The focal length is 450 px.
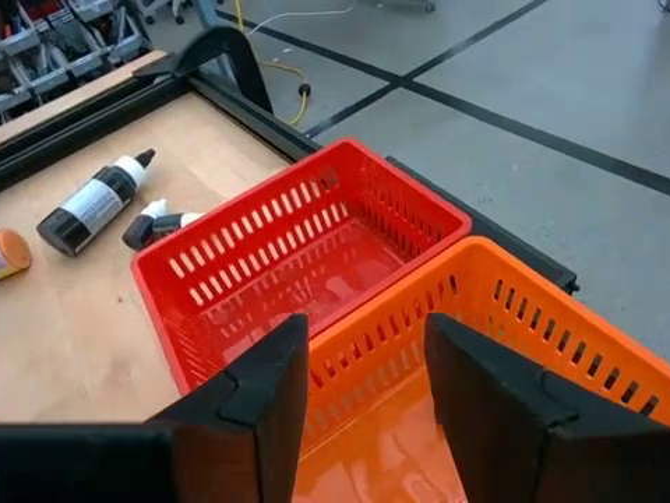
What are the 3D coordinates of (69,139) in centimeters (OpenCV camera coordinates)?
(-28.2, -11.9, 46.8)

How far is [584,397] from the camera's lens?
6.6 cm

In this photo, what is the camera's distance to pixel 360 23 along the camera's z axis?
263.1 cm

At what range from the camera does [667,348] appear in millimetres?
1031

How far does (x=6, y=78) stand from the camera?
1.677m

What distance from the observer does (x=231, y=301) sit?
28.5 centimetres

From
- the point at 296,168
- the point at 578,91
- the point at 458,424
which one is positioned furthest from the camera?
the point at 578,91

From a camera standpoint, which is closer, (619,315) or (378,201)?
(378,201)

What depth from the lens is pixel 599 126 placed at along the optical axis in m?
1.587

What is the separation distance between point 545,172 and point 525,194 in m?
0.125

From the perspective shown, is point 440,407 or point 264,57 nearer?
point 440,407

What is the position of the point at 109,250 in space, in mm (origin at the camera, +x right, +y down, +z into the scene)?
(-179, -1, 351)

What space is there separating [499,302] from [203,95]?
0.415m

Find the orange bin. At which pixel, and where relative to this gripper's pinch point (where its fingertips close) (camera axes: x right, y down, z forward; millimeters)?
(554, 324), offset (80, 10, 72)

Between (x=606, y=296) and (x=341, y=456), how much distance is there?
1.170 m

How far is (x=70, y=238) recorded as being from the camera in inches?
13.36

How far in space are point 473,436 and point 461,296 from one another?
140 millimetres

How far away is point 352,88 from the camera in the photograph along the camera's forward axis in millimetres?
2125
